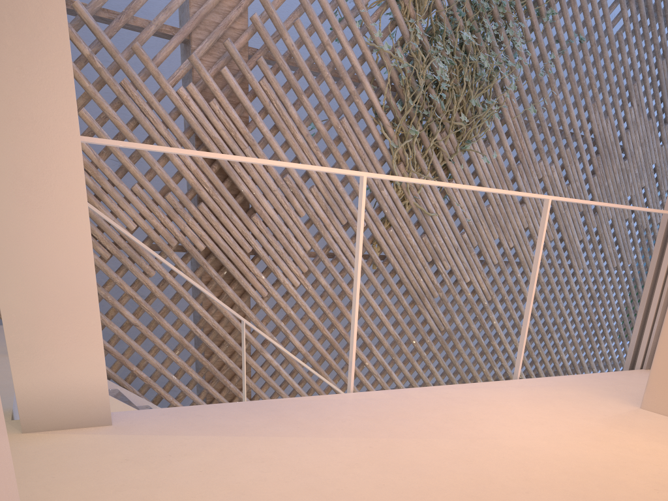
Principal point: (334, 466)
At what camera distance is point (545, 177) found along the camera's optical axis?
3312mm

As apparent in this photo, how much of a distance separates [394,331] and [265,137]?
3.89 ft

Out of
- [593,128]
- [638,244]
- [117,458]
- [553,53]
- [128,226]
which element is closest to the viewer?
[117,458]

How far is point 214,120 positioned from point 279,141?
179cm

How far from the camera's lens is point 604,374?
67.7 inches

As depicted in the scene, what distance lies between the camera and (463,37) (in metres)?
2.61

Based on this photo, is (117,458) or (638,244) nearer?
(117,458)

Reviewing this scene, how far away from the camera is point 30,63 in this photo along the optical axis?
2.56ft

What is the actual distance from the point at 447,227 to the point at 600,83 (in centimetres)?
147

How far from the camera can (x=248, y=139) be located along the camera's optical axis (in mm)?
2281

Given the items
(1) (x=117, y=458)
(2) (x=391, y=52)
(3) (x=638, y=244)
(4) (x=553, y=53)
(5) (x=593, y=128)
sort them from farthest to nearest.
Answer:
(3) (x=638, y=244) → (5) (x=593, y=128) → (4) (x=553, y=53) → (2) (x=391, y=52) → (1) (x=117, y=458)

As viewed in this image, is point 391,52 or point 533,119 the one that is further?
point 533,119

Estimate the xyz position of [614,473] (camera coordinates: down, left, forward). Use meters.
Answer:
(0.01, -0.47, 0.91)

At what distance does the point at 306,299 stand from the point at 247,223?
1.60 feet

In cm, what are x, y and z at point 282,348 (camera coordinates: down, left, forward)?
(-45, 20, 206)

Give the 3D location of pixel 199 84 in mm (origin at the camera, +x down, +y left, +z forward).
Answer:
(-1539, 540, 2163)

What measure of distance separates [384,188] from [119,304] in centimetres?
145

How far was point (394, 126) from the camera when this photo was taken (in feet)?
8.74

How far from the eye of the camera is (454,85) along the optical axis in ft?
8.98

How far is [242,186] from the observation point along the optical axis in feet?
7.65

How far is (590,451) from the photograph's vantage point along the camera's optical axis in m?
1.01

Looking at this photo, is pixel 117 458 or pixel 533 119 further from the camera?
pixel 533 119

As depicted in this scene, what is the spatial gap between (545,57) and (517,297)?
4.24ft
